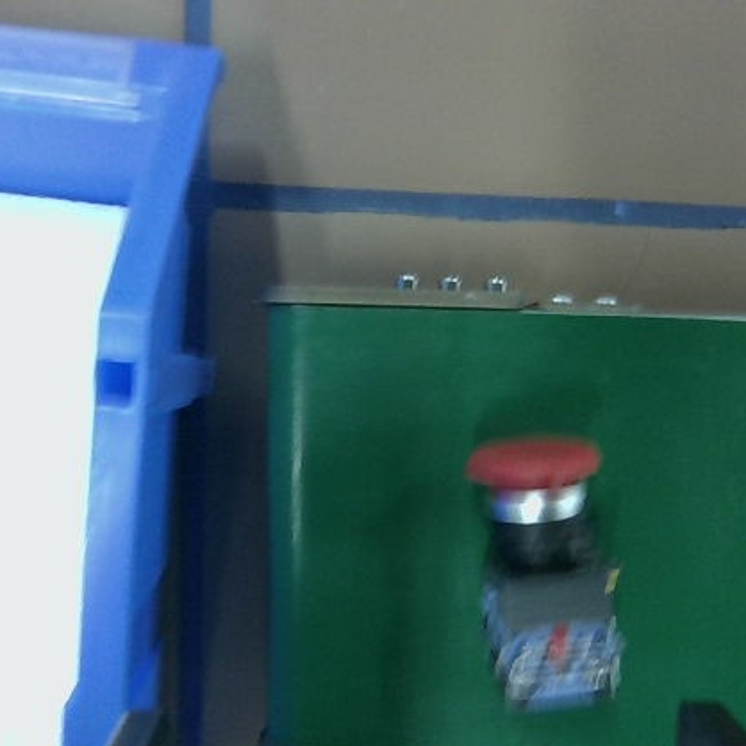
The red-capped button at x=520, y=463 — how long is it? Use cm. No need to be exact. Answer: Around 4 centimetres.
